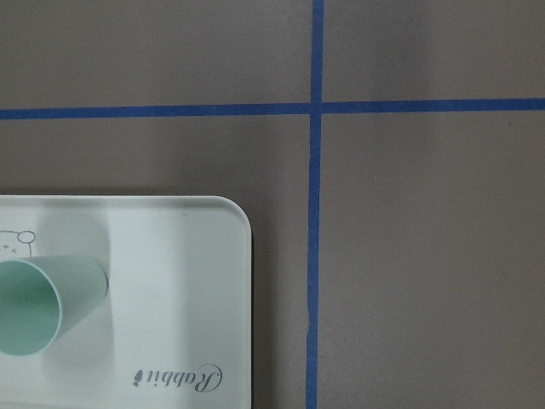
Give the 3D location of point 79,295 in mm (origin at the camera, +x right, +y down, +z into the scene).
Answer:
(-161, 77, 328)

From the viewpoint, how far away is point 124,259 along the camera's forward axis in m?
0.377

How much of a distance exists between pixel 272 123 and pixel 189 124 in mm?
78

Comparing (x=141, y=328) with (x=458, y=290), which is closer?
(x=458, y=290)

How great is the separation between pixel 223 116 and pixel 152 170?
0.279 feet

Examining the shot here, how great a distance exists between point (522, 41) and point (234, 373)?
1.268 ft

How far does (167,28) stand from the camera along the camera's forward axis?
1.202ft

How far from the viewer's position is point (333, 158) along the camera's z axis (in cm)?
35.2

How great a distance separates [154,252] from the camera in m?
0.373

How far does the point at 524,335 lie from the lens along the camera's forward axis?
339 millimetres

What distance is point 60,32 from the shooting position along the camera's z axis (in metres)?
0.379

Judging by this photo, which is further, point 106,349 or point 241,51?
point 106,349

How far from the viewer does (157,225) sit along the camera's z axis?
37.1 centimetres

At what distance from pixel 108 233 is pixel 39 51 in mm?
191

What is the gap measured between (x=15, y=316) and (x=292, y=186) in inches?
10.51

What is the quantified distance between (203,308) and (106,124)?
0.652ft

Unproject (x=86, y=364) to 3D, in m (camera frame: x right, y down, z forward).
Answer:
(-0.183, 0.158, 0.385)

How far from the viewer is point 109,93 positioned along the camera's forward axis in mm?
375

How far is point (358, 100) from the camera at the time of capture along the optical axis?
0.348m

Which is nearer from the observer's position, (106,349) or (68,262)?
(68,262)

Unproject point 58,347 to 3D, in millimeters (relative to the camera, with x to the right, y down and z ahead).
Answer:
(-213, 143, 389)
